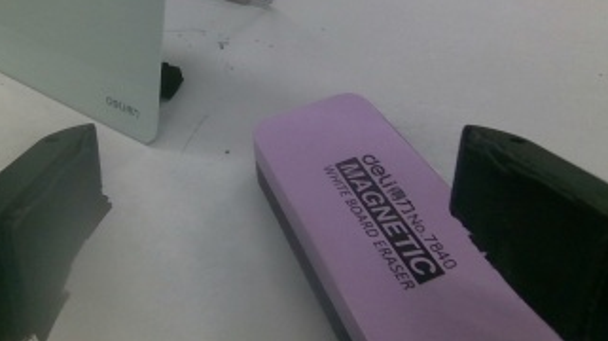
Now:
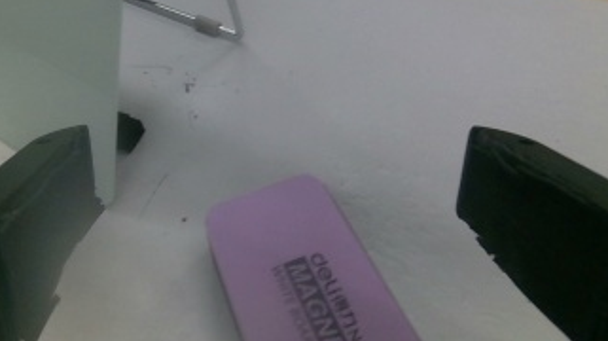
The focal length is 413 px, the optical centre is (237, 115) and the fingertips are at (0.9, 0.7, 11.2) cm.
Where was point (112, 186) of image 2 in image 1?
[155, 127]
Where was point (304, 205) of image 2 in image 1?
[350, 117]
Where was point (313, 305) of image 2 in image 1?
[369, 196]
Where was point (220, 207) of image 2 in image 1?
[269, 121]
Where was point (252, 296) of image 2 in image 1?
[307, 191]
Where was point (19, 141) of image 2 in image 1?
[63, 96]
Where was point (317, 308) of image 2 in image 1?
[374, 198]
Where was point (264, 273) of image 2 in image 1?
[317, 173]
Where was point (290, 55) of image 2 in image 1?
[321, 16]
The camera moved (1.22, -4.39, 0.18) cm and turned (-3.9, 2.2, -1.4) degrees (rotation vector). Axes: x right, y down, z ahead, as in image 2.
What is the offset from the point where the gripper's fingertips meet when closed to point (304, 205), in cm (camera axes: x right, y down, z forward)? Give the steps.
Match in image 1: (350, 117)
Lens distortion: small
Without the rotation = (350, 117) rotated by (3.9, -2.2, 1.4) degrees = (334, 92)
Disparity in y = 92 - 205 = -113 px
Pixels from centre = 92 - 115 = -23 px
Depth = (focal length * move down - pixels from centre * move ahead) / disparity = (413 * (-4.39) - (-23) * 0.18) / (-113) = (-1813.07 - (-4.14)) / (-113) = -1808.93 / (-113) = 16.0 cm
Right of the camera = (x - centre x) * depth / focal length = (304 - 237) * 16.0 / 413 = 2.6 cm
Down from the camera = (y - centre y) * depth / focal length = (205 - 115) * 16.0 / 413 = 3.5 cm
Offset = (right, down, depth) - fingertips = (2.6, 3.5, 16.0) - (0.9, 0.7, 11.2) = (1.7, 2.8, 4.8) cm
Would the fingertips close on that exact spot? no
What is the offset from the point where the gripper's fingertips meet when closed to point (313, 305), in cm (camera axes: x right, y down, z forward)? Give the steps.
Match in image 1: (369, 196)
Lens distortion: small
Without the rotation = (369, 196) rotated by (3.9, -2.2, 1.4) degrees = (349, 169)
Disparity in y = 169 - 305 = -136 px
Pixels from centre = 169 - 115 = 54 px
Depth = (focal length * move down - pixels from centre * move ahead) / disparity = (413 * (-4.39) - 54 * 0.18) / (-136) = (-1813.07 - 9.72) / (-136) = -1822.79 / (-136) = 13.4 cm
Right of the camera = (x - centre x) * depth / focal length = (313 - 237) * 13.4 / 413 = 2.5 cm
Down from the camera = (y - centre y) * depth / focal length = (305 - 115) * 13.4 / 413 = 6.2 cm
Offset = (right, down, depth) - fingertips = (2.5, 6.2, 13.4) - (0.9, 0.7, 11.2) = (1.6, 5.5, 2.2) cm
Would the fingertips close on that exact spot? no
